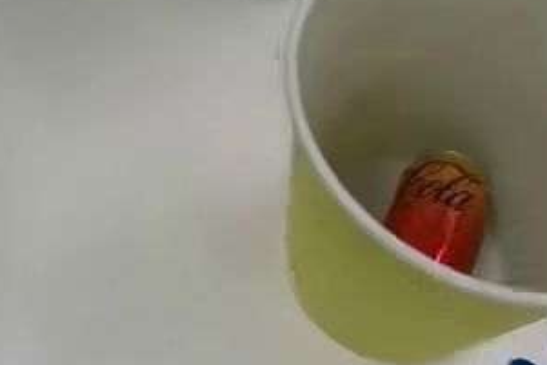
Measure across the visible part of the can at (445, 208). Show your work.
Real span ≈ 6.1 cm
Edges: (399, 187), (485, 226)
Apparent span = √((485 − 399)² + (226 − 187)²) = 94 px
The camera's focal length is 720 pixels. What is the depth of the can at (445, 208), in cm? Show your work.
Distance = focal length × real span / apparent span = 720 × 6.1 / 94 = 46.7 cm
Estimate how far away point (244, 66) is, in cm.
59.5
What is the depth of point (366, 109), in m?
0.48
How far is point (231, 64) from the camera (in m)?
0.59
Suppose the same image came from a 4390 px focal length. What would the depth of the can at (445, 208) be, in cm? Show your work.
Distance = focal length × real span / apparent span = 4390 × 6.1 / 94 = 284.9 cm
